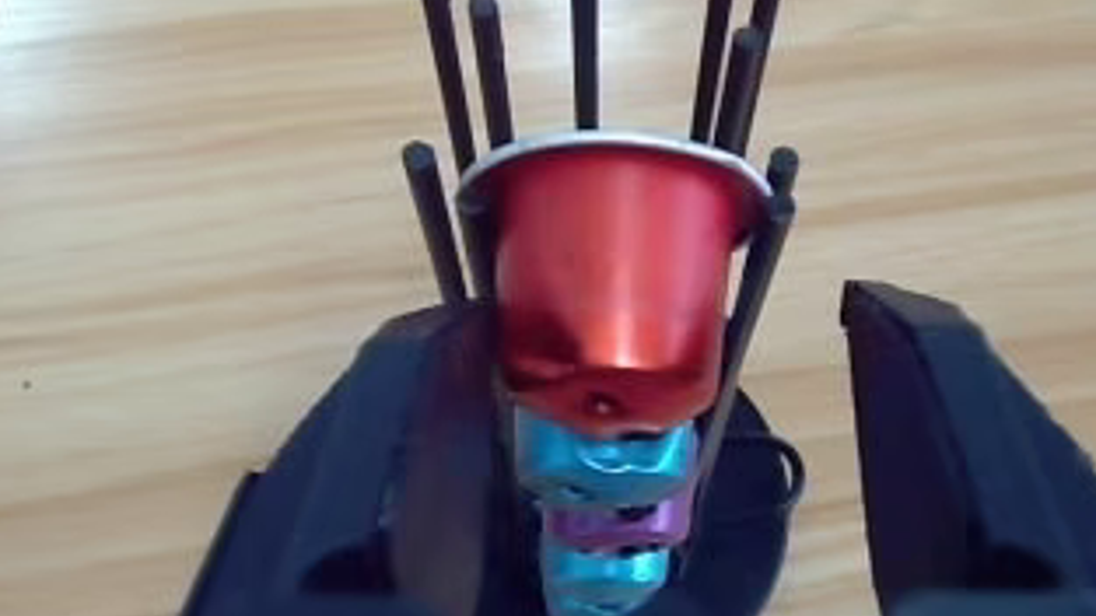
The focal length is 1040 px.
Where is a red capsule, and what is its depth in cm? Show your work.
Pixel: (618, 222)
Opposite edges: (557, 422), (629, 133)
Size in the image = sqrt((629 - 557)^2 + (422 - 133)^2) = 298 px
Real size ≈ 3.0 cm
Depth = focal length * real size / size in the image = 1040 * 3.0 / 298 = 10.5 cm
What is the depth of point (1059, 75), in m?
0.386
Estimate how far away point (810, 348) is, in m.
0.332
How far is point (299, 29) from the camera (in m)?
0.370
